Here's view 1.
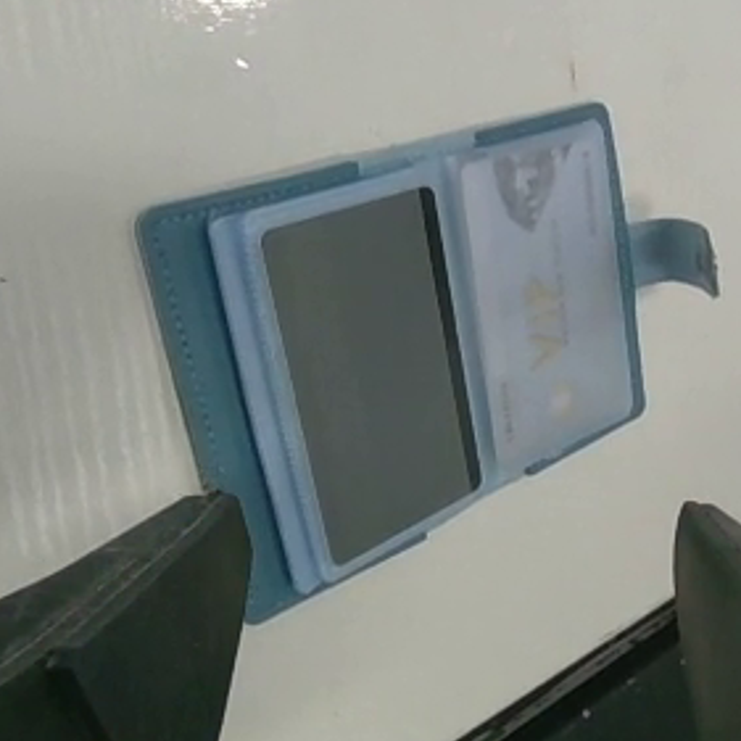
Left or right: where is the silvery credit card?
right
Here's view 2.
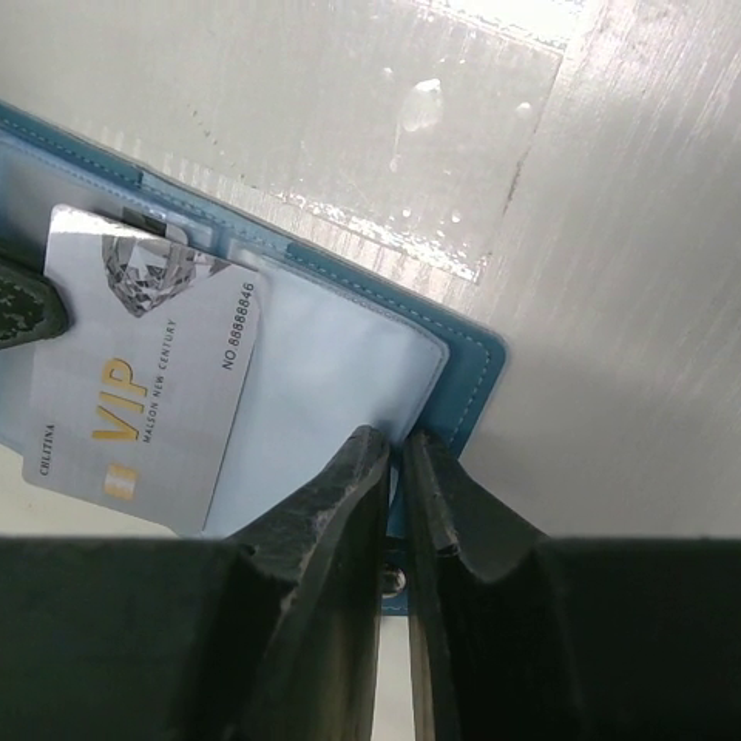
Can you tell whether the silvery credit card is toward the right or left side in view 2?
left
